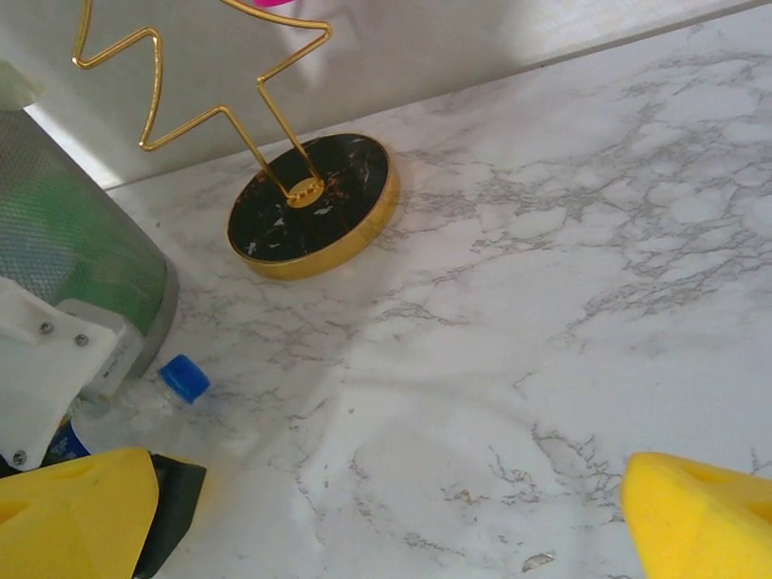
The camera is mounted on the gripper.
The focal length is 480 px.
(1) Relative to the TCP, is the bottle at pixel (140,415) off to the right? Reply YES or NO.
Solution: NO.
(2) How far does the hand have to reach forward to get level with the bottle at pixel (140,415) in centimetres? Number only.
Solution: 21
